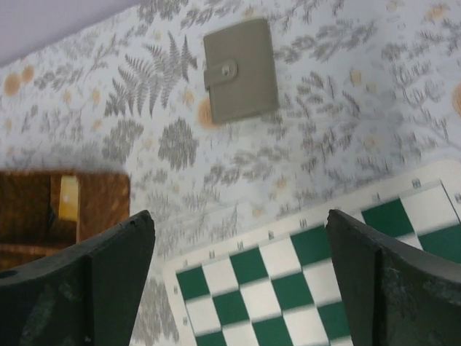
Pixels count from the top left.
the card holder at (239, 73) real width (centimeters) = 8
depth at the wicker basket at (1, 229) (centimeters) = 40
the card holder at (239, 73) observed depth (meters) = 0.34
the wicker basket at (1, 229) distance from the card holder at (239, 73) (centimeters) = 36
